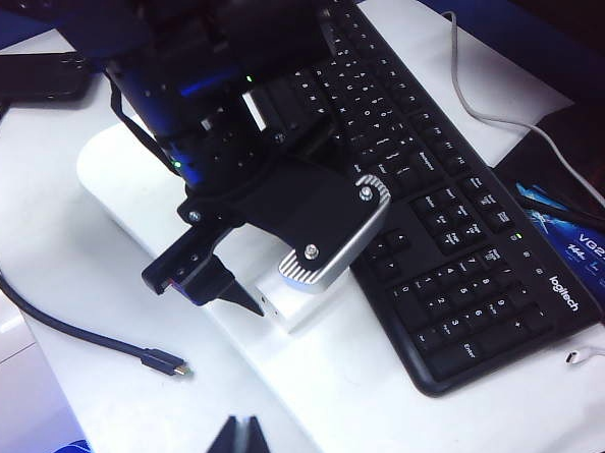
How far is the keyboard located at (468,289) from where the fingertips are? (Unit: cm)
Distance from the claw tips to the keyboard located at (468,289) is estimated at 30.1 cm.
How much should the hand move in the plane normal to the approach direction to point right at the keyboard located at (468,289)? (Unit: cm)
The in-plane displacement from the gripper axis to the keyboard located at (468,289) amounts to 14.5 cm right and 13.5 cm down.
